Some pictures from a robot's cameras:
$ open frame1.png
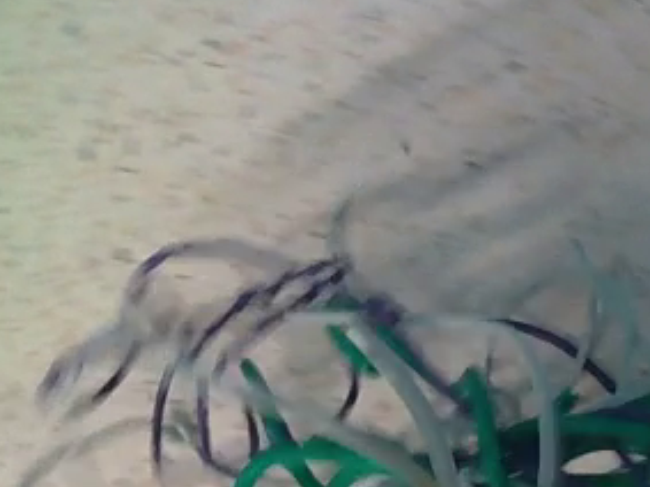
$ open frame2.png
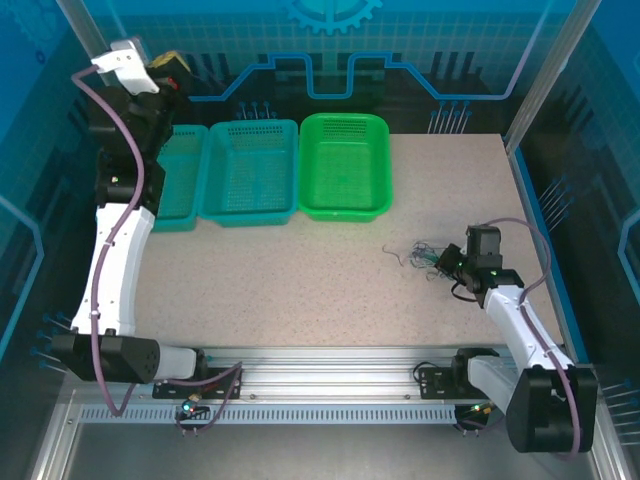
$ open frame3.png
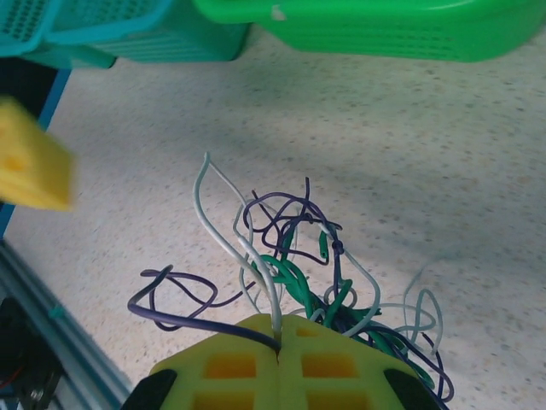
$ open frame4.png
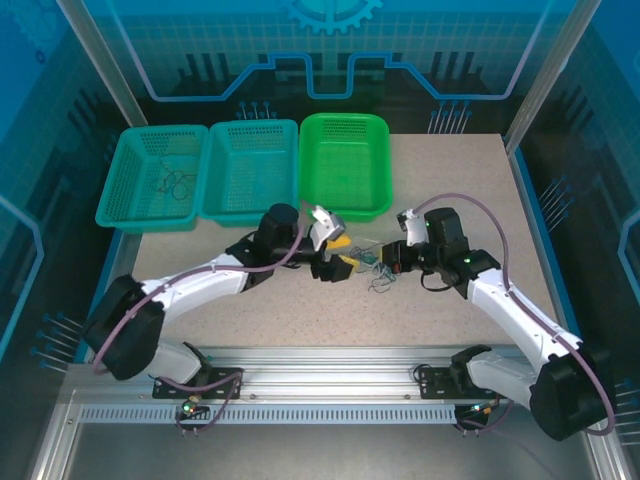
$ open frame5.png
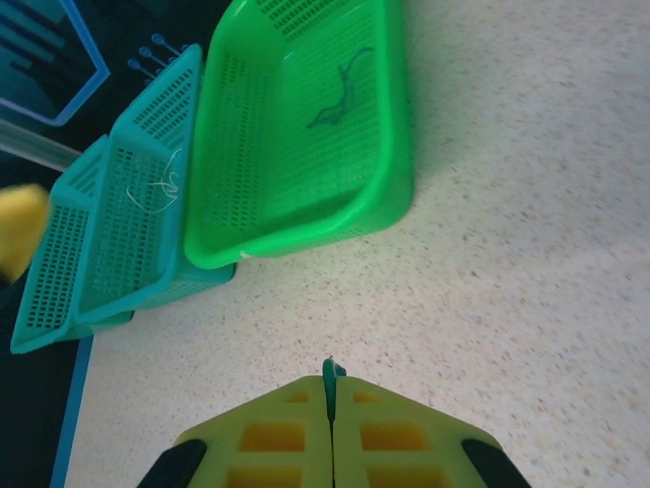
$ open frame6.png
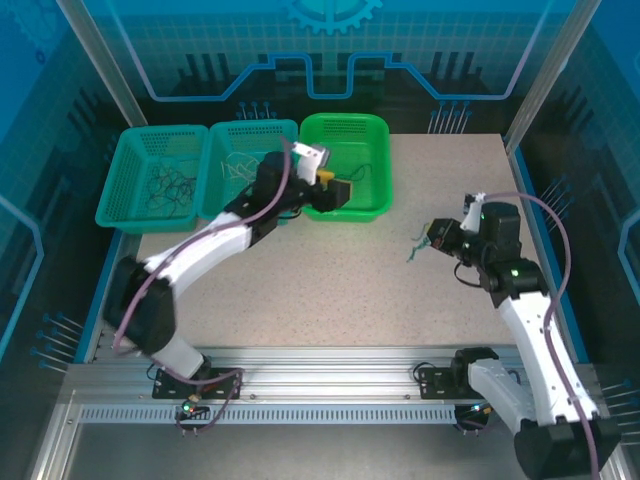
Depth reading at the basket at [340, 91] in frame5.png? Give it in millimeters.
It's roughly 471 mm from the lens.

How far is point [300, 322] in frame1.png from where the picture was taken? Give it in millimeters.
Maybe 208 mm.

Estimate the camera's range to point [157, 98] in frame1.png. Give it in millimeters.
The camera is 240 mm from point [157, 98] in frame1.png.

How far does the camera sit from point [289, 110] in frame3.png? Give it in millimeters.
Maybe 299 mm.

